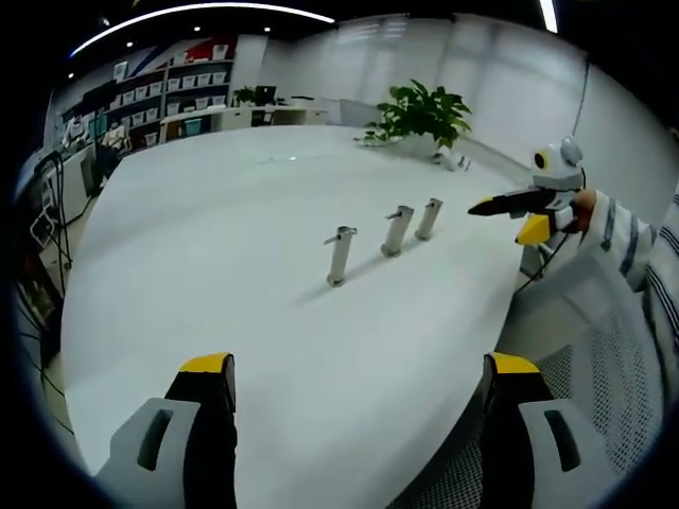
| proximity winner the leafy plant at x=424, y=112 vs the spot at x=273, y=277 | spot at x=273, y=277 |
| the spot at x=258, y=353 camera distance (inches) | 6.1 |
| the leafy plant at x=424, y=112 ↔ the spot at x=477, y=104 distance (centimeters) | 185.1 |
